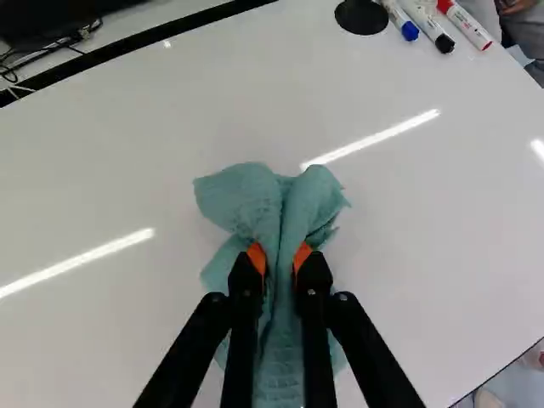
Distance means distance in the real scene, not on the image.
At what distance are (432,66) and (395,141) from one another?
0.155 metres

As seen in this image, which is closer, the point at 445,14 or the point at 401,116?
the point at 401,116

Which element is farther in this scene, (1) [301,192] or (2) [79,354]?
(2) [79,354]

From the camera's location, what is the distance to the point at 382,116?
0.282 metres

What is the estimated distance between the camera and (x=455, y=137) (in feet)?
0.893

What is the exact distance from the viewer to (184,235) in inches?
9.38

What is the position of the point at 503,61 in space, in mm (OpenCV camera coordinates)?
(363, -244, 308)

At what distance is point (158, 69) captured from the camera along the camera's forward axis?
1.000 ft

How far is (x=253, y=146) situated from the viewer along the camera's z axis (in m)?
0.270

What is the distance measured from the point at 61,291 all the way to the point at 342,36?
0.514 meters

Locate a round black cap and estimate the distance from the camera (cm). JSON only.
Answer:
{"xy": [362, 15], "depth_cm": 33.1}

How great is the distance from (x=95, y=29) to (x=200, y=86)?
226 mm

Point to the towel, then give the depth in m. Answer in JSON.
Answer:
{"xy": [272, 212], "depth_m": 0.143}

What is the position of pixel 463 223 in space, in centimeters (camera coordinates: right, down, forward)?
(22.2, 1.4, 24.0)

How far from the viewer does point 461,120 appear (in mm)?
279

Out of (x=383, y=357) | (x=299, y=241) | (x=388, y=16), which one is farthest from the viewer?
(x=388, y=16)

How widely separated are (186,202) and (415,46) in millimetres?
422

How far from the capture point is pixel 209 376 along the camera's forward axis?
0.201 metres

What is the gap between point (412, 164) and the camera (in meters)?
0.262
